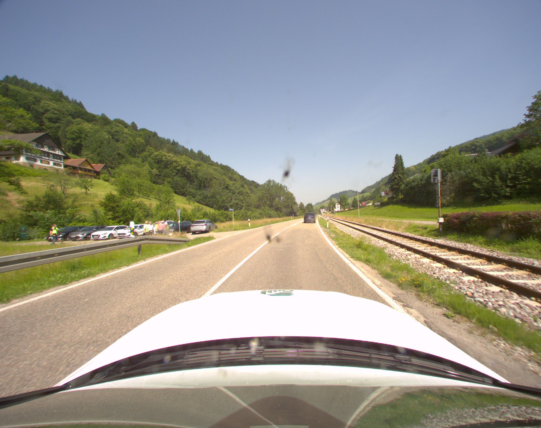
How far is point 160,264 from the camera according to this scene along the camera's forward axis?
6.54 metres

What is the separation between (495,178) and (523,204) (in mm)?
8178

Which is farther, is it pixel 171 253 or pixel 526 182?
pixel 526 182

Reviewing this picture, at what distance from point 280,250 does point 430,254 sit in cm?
546

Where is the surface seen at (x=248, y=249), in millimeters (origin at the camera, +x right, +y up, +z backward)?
(-1208, -1644, -9313)

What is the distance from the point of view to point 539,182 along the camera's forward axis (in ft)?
110

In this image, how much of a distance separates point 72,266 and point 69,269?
0.43 feet

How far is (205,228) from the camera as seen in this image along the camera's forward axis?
833 inches

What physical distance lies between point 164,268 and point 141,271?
597 mm

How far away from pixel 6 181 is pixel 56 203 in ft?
23.3

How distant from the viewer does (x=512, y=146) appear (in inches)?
1867

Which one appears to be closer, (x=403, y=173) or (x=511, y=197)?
(x=511, y=197)

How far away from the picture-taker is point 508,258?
6.32 meters

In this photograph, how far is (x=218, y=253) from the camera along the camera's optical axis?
8460 millimetres

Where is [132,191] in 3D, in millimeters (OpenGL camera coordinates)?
(-33894, 4977, -48266)

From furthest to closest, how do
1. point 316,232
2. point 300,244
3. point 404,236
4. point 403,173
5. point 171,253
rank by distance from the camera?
point 403,173
point 316,232
point 404,236
point 300,244
point 171,253

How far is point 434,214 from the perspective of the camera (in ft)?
131

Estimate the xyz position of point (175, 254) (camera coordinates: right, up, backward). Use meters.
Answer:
(-3.98, -1.66, -8.19)

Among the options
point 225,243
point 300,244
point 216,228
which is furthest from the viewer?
point 216,228

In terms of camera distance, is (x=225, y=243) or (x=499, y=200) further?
(x=499, y=200)

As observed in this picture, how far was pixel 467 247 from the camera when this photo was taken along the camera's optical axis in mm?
8380

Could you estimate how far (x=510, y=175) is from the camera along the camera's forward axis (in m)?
36.1

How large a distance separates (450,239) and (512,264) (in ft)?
19.3
